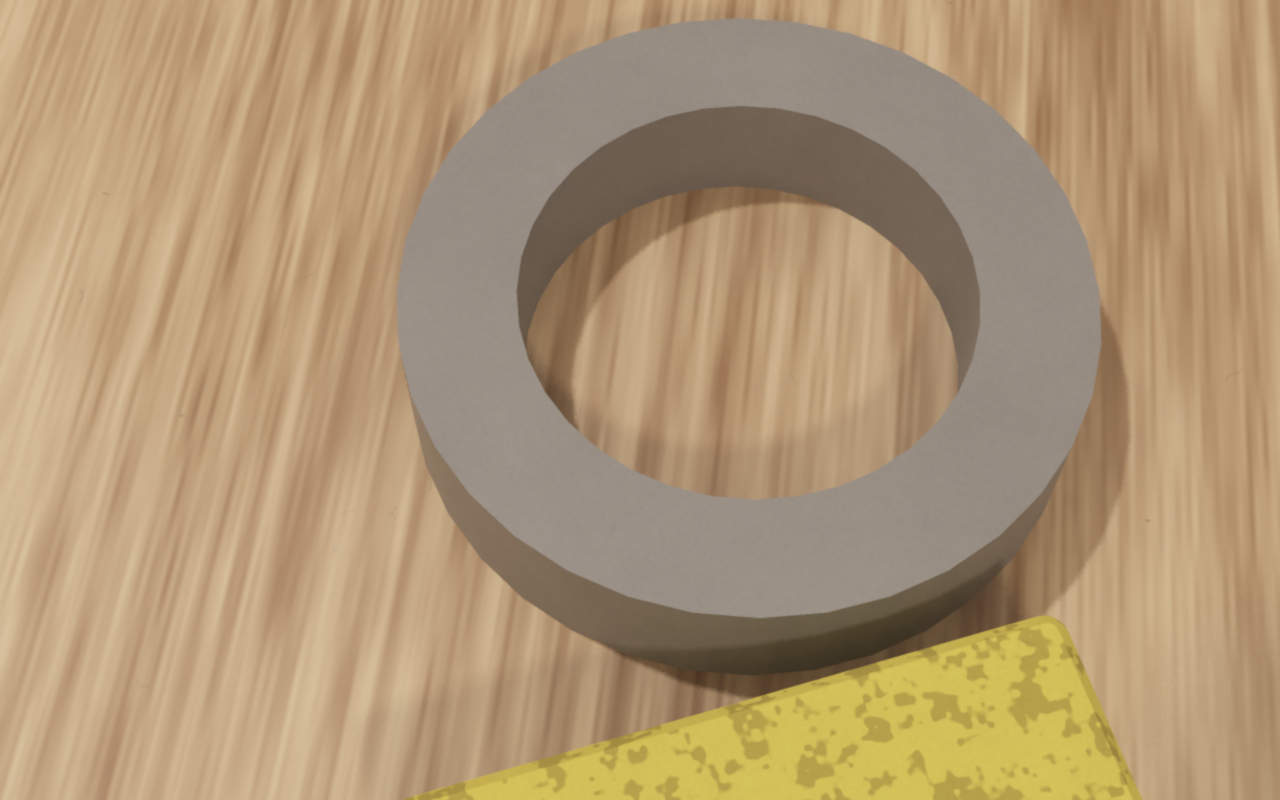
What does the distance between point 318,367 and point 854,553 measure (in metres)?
0.10

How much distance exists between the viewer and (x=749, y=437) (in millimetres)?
324

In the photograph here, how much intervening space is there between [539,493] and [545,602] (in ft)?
0.07

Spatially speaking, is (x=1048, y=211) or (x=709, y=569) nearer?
(x=709, y=569)

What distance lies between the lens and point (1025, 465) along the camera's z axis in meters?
0.29

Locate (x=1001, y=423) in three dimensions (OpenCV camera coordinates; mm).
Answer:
(57, 4, 299)

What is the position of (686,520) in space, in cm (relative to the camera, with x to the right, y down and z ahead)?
(0.7, 1.8, 29.0)

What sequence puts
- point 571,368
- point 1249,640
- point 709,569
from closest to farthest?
point 709,569, point 1249,640, point 571,368

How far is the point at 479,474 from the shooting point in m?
0.29

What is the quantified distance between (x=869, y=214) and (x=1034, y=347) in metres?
0.05

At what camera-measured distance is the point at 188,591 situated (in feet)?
1.02

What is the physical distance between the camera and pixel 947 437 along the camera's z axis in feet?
0.97

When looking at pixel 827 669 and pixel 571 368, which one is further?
pixel 571 368

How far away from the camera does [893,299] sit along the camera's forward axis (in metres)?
0.34

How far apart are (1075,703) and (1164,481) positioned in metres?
0.06

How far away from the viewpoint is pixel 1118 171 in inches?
13.85

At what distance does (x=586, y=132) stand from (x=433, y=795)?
120mm

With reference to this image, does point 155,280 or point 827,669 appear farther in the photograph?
point 155,280

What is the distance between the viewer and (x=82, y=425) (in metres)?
0.33

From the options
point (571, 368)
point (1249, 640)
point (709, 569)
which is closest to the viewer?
point (709, 569)

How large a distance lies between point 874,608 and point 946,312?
70 mm

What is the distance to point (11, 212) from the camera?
1.136ft

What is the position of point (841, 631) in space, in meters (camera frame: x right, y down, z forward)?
(0.031, 0.036, 0.292)
